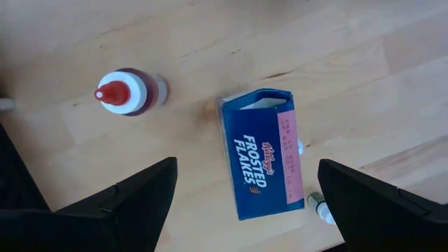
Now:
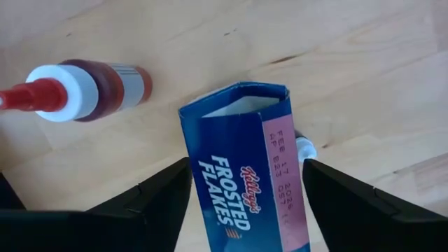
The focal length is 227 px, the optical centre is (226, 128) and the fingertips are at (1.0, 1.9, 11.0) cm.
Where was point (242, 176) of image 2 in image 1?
[263, 149]
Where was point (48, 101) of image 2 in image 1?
[120, 98]
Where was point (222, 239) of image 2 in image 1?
[247, 194]
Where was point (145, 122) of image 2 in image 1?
[162, 121]
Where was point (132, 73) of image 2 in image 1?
[160, 81]
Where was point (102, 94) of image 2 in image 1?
[148, 95]
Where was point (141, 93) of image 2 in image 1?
[164, 96]
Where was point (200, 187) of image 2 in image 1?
[233, 157]
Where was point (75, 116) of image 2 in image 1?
[132, 110]
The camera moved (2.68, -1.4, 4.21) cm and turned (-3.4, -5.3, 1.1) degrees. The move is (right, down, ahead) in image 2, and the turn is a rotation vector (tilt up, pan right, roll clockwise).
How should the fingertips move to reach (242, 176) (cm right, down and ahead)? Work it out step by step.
Same point in image 1: (263, 149)
Lens distortion: small
Corrected for the turn = (263, 149) rotated by (3.4, 5.3, -1.1) degrees = (285, 135)
Disparity in x = 285 - 242 = 43 px
Pixels from centre = 285 - 226 = 59 px
Depth = (focal length · move right - pixels from centre · move ahead) / disparity = (227 · 2.68 - 59 · 4.21) / 43 = (608.36 - 248.39) / 43 = 359.97 / 43 = 8.4 cm
Right of the camera = (x - centre x) · depth / focal length = (242 - 226) · 8.4 / 227 = 0.6 cm
Down from the camera = (y - centre y) · depth / focal length = (176 - 128) · 8.4 / 227 = 1.8 cm
From the fingertips = (right, down, depth) - fingertips = (0.6, 1.8, 8.4) - (1.0, 1.9, 11.0) = (-0.4, -0.1, -2.6) cm
Would the fingertips close on that exact spot? yes
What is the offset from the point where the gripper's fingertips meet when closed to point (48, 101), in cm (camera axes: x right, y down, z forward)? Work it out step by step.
Same point in image 1: (120, 98)
Lens distortion: small
Corrected for the turn = (120, 98) rotated by (3.4, 5.3, -1.1) degrees = (143, 87)
Disparity in x = 143 - 48 = 95 px
Pixels from centre = 143 - 226 = -83 px
Depth = (focal length · move right - pixels from centre · move ahead) / disparity = (227 · 2.68 - (-83) · 4.21) / 95 = (608.36 - (-349.43)) / 95 = 957.79 / 95 = 10.1 cm
Right of the camera = (x - centre x) · depth / focal length = (48 - 226) · 10.1 / 227 = -7.9 cm
Down from the camera = (y - centre y) · depth / focal length = (101 - 128) · 10.1 / 227 = -1.2 cm
From the fingertips = (right, down, depth) - fingertips = (-7.9, -1.2, 10.1) - (1.0, 1.9, 11.0) = (-8.9, -3.1, -0.9) cm
Would the fingertips close on that exact spot? no
